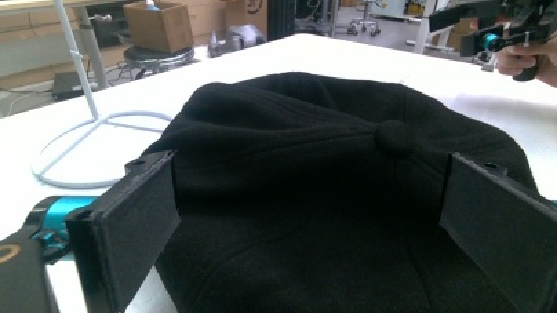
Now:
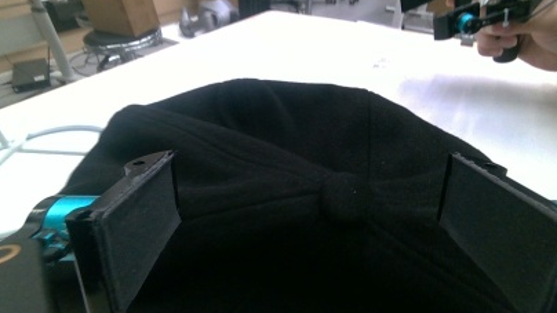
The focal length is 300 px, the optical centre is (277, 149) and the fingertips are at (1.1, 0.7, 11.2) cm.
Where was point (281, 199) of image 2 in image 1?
[346, 136]
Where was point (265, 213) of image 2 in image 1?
[334, 144]
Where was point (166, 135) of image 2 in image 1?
[247, 100]
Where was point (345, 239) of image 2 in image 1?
[393, 169]
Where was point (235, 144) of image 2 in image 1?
[300, 109]
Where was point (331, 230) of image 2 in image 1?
[383, 162]
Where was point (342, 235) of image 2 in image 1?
[391, 165]
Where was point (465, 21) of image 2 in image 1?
[489, 40]
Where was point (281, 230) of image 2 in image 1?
[345, 161]
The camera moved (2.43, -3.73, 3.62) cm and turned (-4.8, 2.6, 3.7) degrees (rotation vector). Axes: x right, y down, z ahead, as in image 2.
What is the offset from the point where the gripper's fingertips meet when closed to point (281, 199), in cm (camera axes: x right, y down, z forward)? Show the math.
Same point in image 1: (346, 136)
Lens distortion: small
Without the rotation = (346, 136) rotated by (4.8, -2.6, -3.7) degrees = (330, 107)
Disparity in y = 107 - 199 = -92 px
Pixels from centre = 107 - 149 = -42 px
Depth = (focal length × move down - pixels from centre × move ahead) / disparity = (300 × (-3.73) - (-42) × 3.62) / (-92) = (-1119 - (-152.04)) / (-92) = -966.96 / (-92) = 10.5 cm
Right of the camera = (x - centre x) × depth / focal length = (281 - 277) × 10.5 / 300 = 0.1 cm
Down from the camera = (y - centre y) × depth / focal length = (199 - 149) × 10.5 / 300 = 1.8 cm
From the fingertips = (right, down, depth) - fingertips = (0.1, 1.8, 10.5) - (1.1, 0.7, 11.2) = (-1.0, 1.1, -0.7) cm
Between the fingers? yes
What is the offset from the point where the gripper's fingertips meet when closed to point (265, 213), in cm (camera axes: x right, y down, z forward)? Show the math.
Same point in image 1: (334, 144)
Lens distortion: small
Without the rotation = (334, 144) rotated by (4.8, -2.6, -3.7) degrees = (319, 116)
Disparity in y = 116 - 213 = -97 px
Pixels from centre = 116 - 149 = -33 px
Depth = (focal length × move down - pixels from centre × move ahead) / disparity = (300 × (-3.73) - (-33) × 3.62) / (-97) = (-1119 - (-119.46)) / (-97) = -999.54 / (-97) = 10.3 cm
Right of the camera = (x - centre x) × depth / focal length = (265 - 277) × 10.3 / 300 = -0.4 cm
Down from the camera = (y - centre y) × depth / focal length = (213 - 149) × 10.3 / 300 = 2.2 cm
From the fingertips = (right, down, depth) - fingertips = (-0.4, 2.2, 10.3) - (1.1, 0.7, 11.2) = (-1.5, 1.5, -0.9) cm
Between the fingers? maybe
